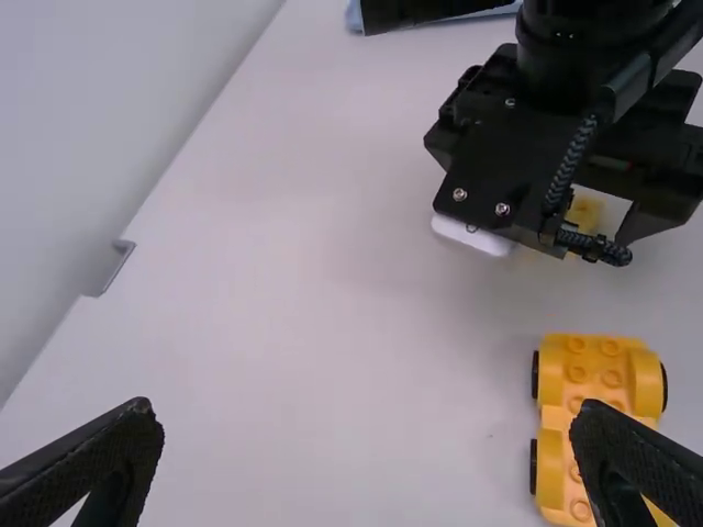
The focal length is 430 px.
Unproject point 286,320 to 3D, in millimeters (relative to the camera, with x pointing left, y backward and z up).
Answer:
(57, -327, -40)

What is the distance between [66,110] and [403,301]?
1.218 ft

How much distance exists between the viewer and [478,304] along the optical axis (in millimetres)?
286

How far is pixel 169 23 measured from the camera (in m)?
0.491

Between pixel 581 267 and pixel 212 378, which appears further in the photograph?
pixel 212 378

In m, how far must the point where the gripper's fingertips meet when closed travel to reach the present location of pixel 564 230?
0.130

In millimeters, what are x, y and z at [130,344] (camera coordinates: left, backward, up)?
(197, -363, -65)

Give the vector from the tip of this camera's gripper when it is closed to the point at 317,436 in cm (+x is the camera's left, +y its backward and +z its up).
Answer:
(2.8, -17.7, -7.3)

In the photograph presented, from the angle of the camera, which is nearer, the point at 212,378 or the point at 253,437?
the point at 253,437

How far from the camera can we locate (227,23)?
567 mm

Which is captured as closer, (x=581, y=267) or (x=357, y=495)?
(x=357, y=495)

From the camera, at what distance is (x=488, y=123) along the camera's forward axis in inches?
7.54

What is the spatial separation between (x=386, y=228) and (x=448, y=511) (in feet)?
0.660

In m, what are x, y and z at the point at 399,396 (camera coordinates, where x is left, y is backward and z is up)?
(-0.024, -0.269, -0.081)

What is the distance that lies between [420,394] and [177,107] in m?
0.450

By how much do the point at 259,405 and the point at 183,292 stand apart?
0.139m

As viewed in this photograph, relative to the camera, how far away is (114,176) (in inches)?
17.99

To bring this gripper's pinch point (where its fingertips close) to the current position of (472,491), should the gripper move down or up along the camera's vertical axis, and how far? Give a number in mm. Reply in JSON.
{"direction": "down", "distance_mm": 86}

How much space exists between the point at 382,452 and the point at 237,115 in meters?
0.416

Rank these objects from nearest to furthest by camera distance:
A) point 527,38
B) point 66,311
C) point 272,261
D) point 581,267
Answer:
1. point 527,38
2. point 581,267
3. point 272,261
4. point 66,311

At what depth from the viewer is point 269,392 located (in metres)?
0.299

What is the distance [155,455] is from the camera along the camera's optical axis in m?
0.094

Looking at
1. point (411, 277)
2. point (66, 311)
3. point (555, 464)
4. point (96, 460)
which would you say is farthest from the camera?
point (66, 311)

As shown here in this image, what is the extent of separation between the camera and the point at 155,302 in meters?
0.381

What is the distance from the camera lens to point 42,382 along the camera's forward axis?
37.1 cm

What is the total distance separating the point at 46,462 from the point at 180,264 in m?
0.356

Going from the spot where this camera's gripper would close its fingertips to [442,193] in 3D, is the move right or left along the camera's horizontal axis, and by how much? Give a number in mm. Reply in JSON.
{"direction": "right", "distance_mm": 34}
